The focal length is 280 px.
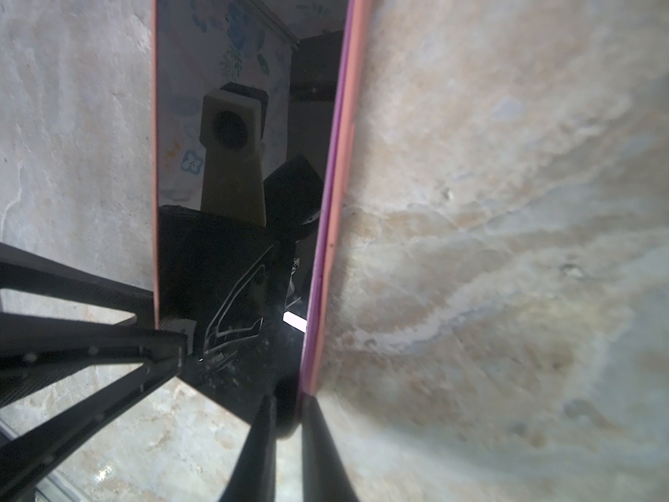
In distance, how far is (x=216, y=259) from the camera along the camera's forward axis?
0.097 metres

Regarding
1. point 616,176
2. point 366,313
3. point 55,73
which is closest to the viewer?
point 616,176

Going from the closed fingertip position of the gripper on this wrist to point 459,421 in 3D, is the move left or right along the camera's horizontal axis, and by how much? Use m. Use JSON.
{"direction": "right", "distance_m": 0.055}

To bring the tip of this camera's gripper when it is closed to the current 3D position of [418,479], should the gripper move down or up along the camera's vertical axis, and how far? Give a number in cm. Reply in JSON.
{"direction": "down", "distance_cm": 2.4}

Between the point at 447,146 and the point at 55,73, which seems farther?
the point at 55,73

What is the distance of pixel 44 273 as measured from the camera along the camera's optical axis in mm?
87

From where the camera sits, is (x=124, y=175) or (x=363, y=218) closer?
(x=363, y=218)

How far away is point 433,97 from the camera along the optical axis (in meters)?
0.080

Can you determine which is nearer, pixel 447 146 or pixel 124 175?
pixel 447 146

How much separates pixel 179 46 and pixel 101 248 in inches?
4.14

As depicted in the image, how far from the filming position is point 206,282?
100 millimetres

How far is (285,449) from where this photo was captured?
11.9 centimetres

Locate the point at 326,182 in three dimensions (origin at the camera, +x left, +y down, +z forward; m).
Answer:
(0.003, -0.020, 0.088)

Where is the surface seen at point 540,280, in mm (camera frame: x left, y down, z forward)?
(-52, 7, 83)

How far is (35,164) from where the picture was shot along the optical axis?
5.29 inches

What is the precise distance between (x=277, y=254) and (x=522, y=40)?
0.265ft

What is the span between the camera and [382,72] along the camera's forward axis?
0.082m

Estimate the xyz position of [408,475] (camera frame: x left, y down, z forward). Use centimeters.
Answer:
(-2.5, 7.4, 10.4)

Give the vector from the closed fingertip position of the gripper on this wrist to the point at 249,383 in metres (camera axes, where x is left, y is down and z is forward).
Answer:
(0.017, -0.002, 0.014)

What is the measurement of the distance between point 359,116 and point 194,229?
66 millimetres

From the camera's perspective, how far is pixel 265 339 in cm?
10.1

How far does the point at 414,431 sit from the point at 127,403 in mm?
100

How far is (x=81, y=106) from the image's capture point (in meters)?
0.117

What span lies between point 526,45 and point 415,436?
0.108m

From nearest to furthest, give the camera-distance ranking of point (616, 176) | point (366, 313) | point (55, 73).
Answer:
point (616, 176), point (366, 313), point (55, 73)

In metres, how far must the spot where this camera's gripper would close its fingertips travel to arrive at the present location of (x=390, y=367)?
0.038
